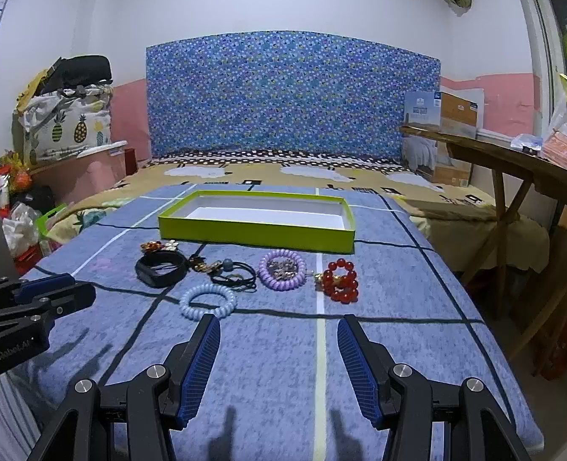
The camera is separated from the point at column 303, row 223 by 16.7 in.
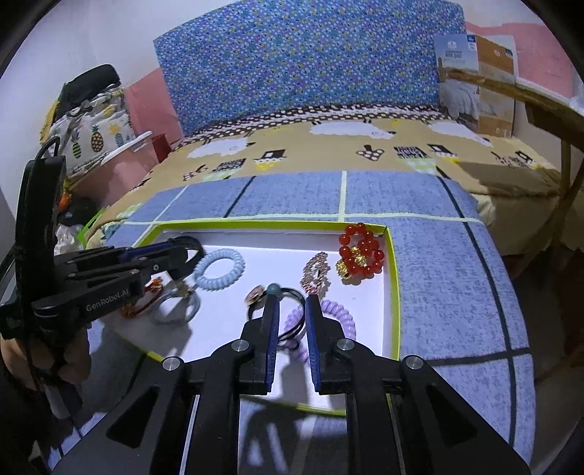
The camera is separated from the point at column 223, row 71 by 39.6 in.
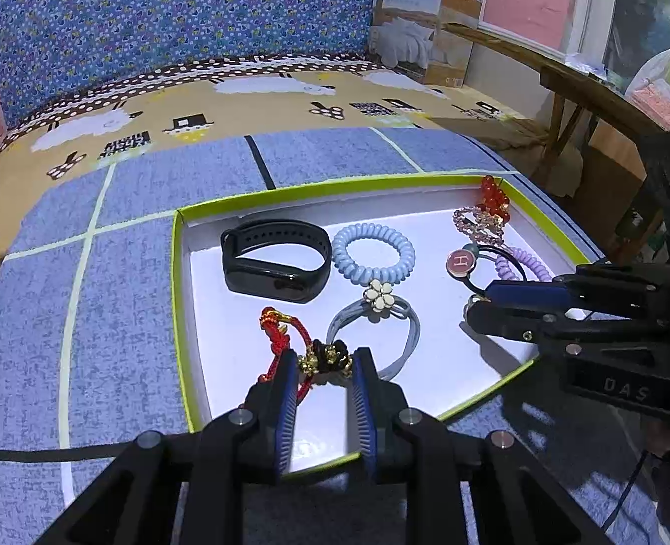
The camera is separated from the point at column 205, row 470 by 2.1 in.
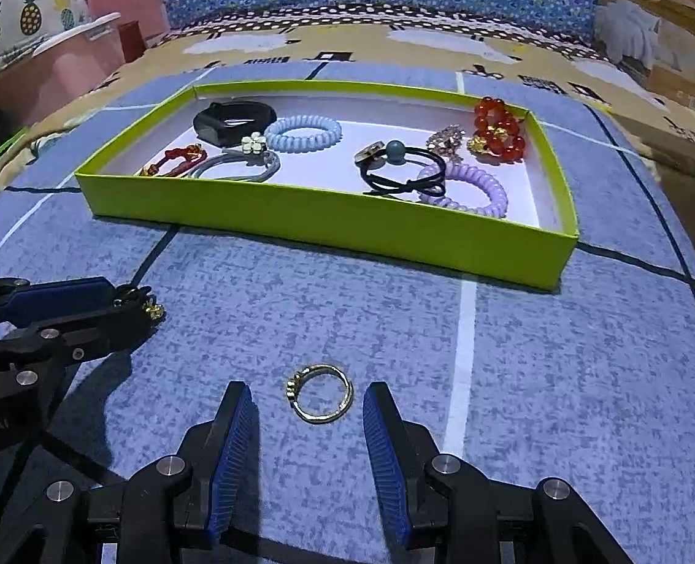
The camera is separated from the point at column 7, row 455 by 3.8 in.
